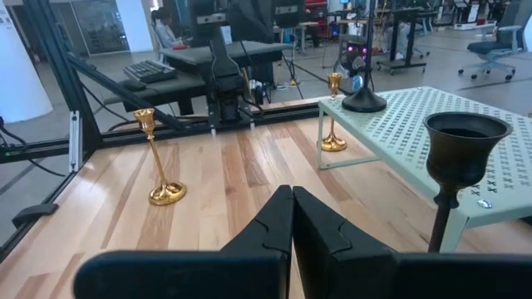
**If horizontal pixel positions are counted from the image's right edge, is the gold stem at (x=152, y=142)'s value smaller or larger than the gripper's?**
larger

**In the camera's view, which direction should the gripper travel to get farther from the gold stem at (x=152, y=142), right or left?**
right

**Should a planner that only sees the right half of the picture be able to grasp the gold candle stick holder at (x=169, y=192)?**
no

